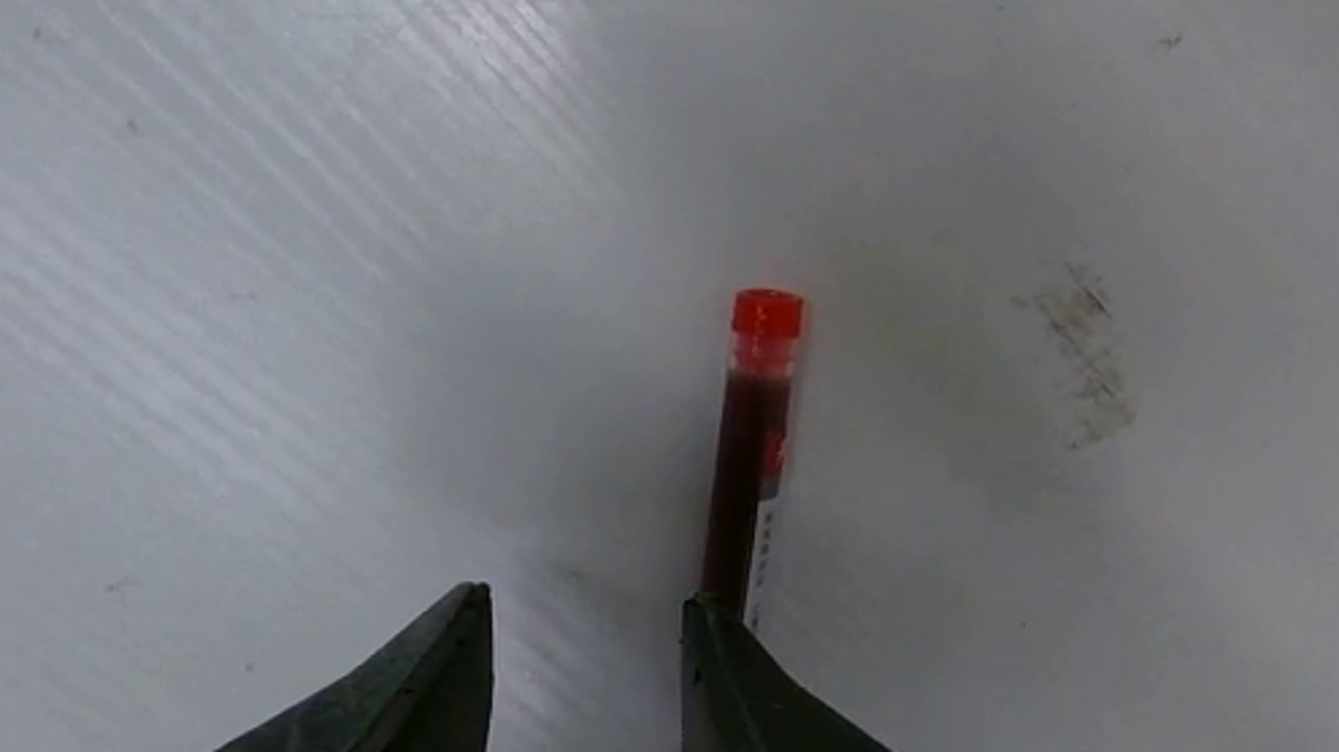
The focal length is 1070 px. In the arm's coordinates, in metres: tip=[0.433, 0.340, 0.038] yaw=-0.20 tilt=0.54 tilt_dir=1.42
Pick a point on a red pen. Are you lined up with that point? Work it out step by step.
Red pen: pixel (756, 444)
Where the gripper would land: (590, 565)
Error right in the picture ≈ 0.024 m
Error up in the picture ≈ 0.021 m
Picture right, in the arm's axes = (cos(yaw), sin(yaw)) = (cos(-0.20), sin(-0.20)) = (0.980, -0.199)
Picture up, in the arm's axes = (-sin(yaw), cos(yaw)) = (0.199, 0.980)
Move = error right × picture right + error up × picture up = 0.024 × (0.980, -0.199) + 0.021 × (0.199, 0.980) = (0.028, 0.016) m
Target = tip + move = (0.433, 0.340) + (0.028, 0.016) = (0.461, 0.356) m
Distance to move = √(0.028² + 0.016²) = 0.032 m
Lined up (within 0.02 m)? 0.032 ≥ 0.02, so no
